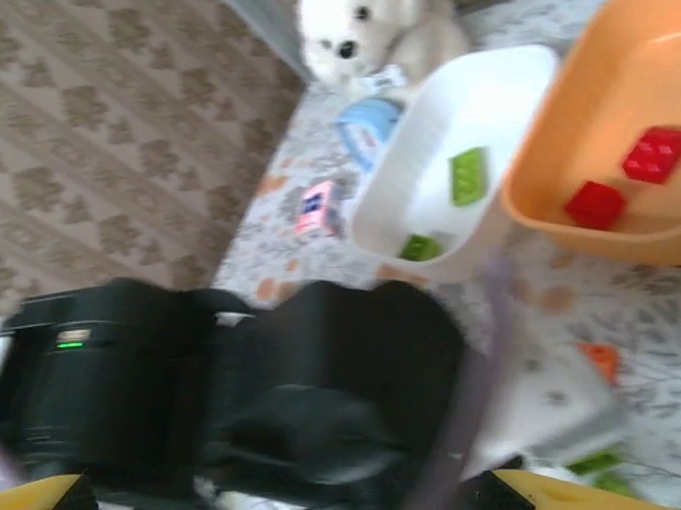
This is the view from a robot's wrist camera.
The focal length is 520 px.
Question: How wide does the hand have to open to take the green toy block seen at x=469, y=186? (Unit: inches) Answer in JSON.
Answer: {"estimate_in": 1.4}

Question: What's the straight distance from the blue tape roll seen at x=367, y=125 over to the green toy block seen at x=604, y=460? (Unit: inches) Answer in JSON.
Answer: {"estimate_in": 16.1}

